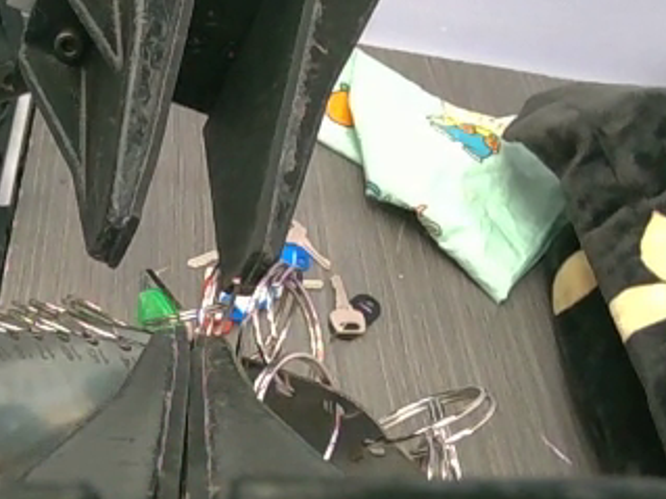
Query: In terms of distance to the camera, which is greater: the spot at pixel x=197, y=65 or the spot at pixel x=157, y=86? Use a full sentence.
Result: Ranking the spot at pixel x=197, y=65 and the spot at pixel x=157, y=86 by depth, the farther comes out as the spot at pixel x=197, y=65.
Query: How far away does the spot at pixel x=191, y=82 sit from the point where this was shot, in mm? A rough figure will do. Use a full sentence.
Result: The photo places the spot at pixel x=191, y=82 at a depth of 210 mm.
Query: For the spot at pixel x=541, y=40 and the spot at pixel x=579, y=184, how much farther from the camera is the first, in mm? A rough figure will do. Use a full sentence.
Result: The camera's distance to the spot at pixel x=541, y=40 is greater than its distance to the spot at pixel x=579, y=184 by 328 mm.
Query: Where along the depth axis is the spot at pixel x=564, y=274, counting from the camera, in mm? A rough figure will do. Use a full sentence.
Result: Looking through the camera, the spot at pixel x=564, y=274 is about 625 mm away.
